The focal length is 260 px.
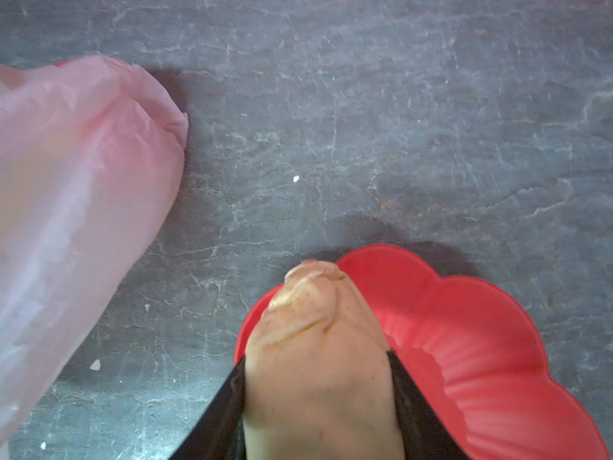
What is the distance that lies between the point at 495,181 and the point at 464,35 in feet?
0.613

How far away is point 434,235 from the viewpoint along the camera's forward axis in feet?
0.815

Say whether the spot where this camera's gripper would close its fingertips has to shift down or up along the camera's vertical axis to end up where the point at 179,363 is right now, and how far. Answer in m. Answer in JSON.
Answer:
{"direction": "down", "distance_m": 0.061}

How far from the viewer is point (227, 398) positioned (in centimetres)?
6.7

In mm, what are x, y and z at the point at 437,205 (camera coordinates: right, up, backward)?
(132, 23, -256)

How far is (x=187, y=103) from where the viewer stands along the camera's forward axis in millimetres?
307

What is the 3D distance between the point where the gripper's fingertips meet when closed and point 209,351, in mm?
171

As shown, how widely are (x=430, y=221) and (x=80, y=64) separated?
0.317 meters

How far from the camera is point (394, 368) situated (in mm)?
77

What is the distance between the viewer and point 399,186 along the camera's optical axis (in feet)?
0.865

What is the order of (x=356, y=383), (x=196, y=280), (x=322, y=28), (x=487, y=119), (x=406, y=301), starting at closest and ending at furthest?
(x=356, y=383), (x=406, y=301), (x=196, y=280), (x=487, y=119), (x=322, y=28)

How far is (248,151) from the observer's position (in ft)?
0.933

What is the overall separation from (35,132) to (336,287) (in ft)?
0.673

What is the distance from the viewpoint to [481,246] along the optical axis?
24.3 cm

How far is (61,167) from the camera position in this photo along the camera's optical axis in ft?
0.554

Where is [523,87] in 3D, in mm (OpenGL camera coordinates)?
(250, 153, -286)

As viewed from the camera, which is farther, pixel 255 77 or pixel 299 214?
pixel 255 77

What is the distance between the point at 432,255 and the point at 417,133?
126mm

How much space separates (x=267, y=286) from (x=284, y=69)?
0.794 ft

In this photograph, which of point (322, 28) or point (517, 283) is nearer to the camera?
point (517, 283)

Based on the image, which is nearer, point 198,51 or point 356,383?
point 356,383

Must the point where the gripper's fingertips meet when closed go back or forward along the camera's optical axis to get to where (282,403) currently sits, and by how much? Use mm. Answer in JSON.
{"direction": "back", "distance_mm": 24}

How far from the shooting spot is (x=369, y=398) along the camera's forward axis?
2.81 inches

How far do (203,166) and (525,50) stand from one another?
1.316ft

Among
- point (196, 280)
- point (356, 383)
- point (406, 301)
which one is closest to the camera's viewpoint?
point (356, 383)

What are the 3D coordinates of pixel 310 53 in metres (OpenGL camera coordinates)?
(0.006, 0.206, -0.316)

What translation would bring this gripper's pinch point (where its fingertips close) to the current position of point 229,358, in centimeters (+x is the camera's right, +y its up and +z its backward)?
(-6.8, -5.7, -13.5)
